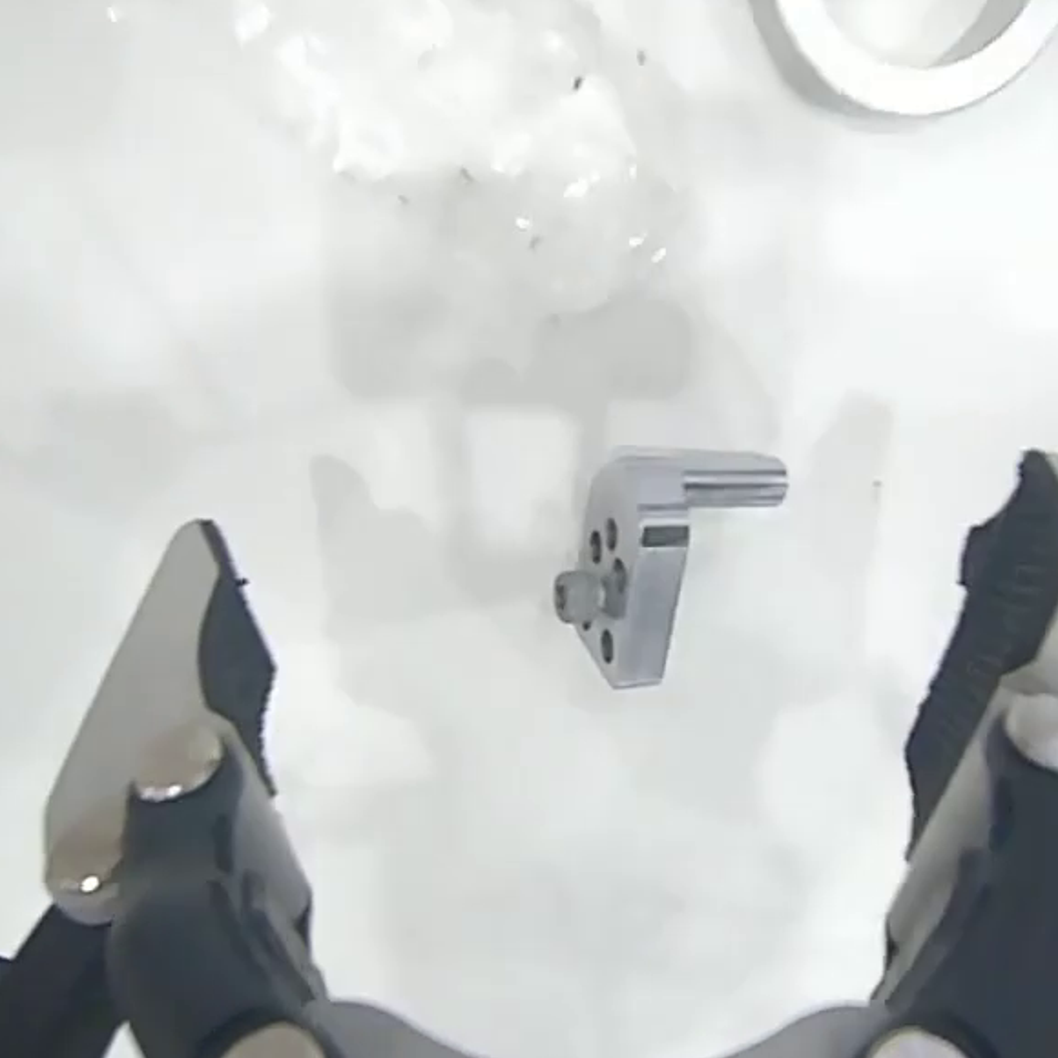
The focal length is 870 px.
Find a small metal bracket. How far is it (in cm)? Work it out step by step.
Location: (621, 590)
Edge pixels: (583, 641), (712, 453)
Apparent span = √((712 - 583)² + (641 - 453)²) = 228 px
True span ≈ 4.4 cm
Depth = focal length · true span / apparent span = 870 · 4.4 / 228 = 16.8 cm
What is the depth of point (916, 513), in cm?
17.9
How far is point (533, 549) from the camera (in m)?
0.18
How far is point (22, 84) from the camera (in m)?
0.14
